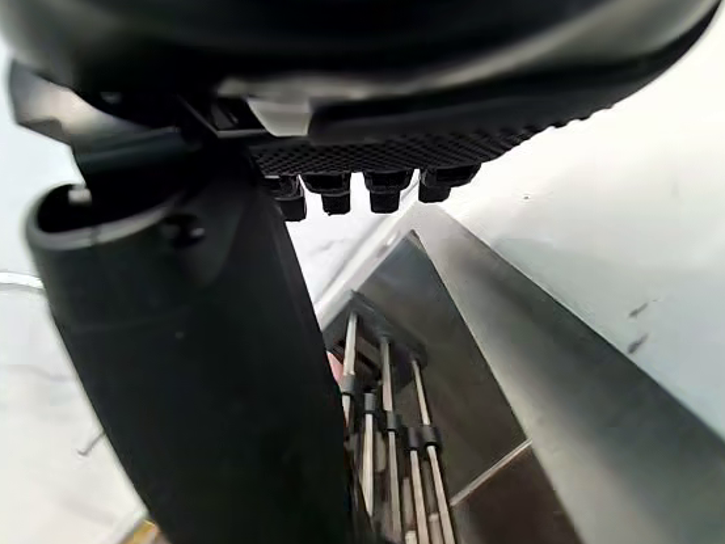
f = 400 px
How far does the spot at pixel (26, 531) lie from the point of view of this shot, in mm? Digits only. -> 547
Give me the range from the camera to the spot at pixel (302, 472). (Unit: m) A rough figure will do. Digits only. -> 0.06
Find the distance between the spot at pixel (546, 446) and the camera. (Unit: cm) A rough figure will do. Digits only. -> 10
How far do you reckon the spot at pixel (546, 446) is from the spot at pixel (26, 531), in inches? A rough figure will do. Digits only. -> 31
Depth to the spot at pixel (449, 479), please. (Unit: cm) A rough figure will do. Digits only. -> 11
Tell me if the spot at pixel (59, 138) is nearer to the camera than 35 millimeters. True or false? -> False.
